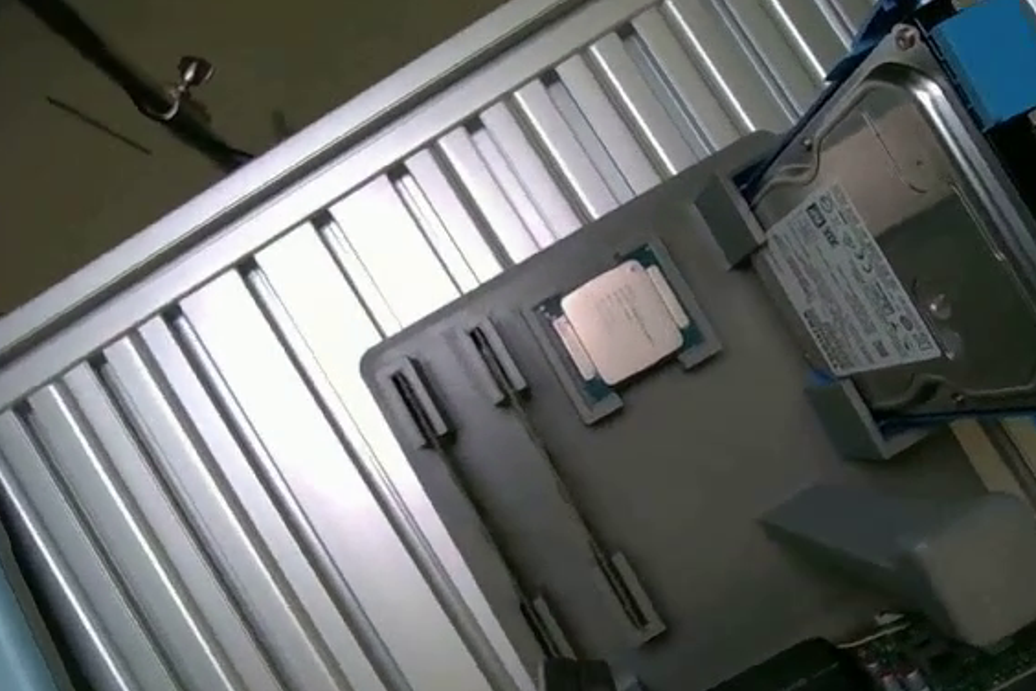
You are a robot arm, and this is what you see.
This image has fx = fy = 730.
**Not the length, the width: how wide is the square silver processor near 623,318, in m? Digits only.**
0.048

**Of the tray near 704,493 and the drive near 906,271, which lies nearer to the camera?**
drive

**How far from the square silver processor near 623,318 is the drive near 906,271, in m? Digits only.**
0.114

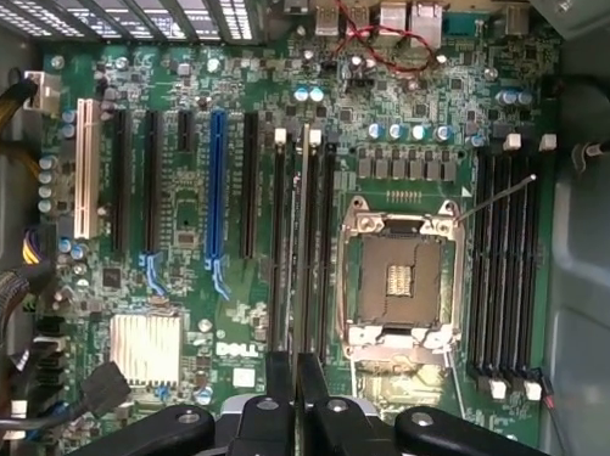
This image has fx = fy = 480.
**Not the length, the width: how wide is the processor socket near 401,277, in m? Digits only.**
0.078

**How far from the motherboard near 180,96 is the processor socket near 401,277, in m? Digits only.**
0.179

